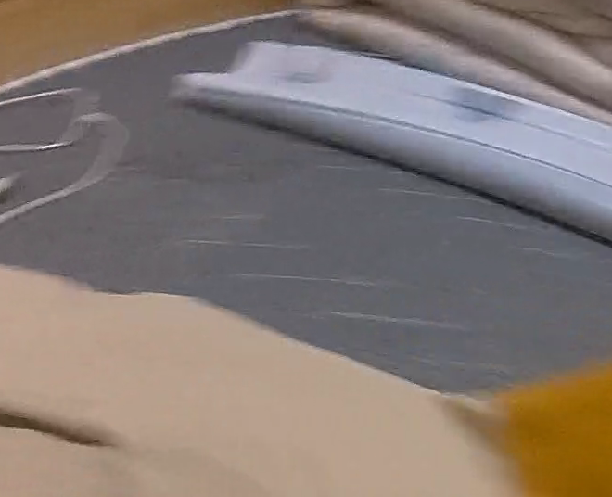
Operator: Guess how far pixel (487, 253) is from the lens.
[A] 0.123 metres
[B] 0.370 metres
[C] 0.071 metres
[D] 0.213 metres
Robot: B
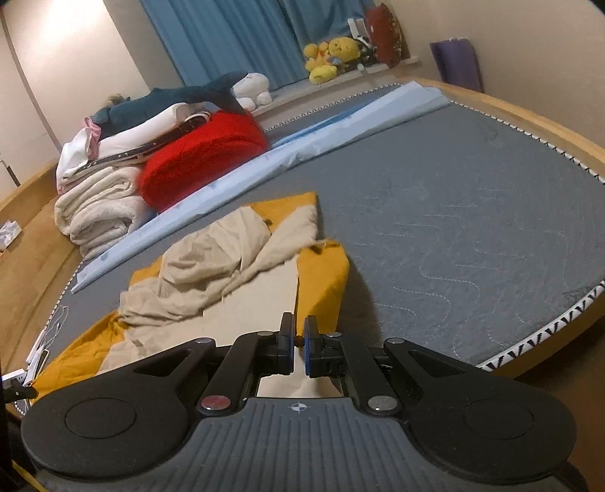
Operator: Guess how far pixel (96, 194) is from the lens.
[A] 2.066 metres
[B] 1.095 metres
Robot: B
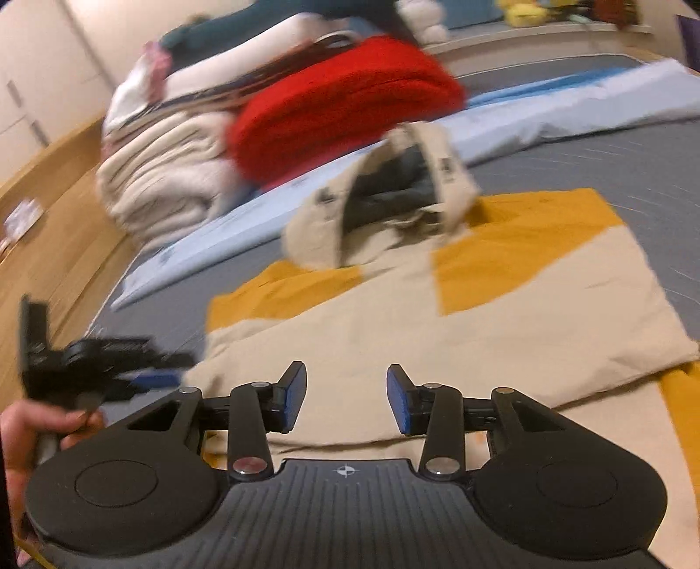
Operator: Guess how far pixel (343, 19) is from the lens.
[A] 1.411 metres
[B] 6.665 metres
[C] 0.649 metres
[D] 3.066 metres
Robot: C
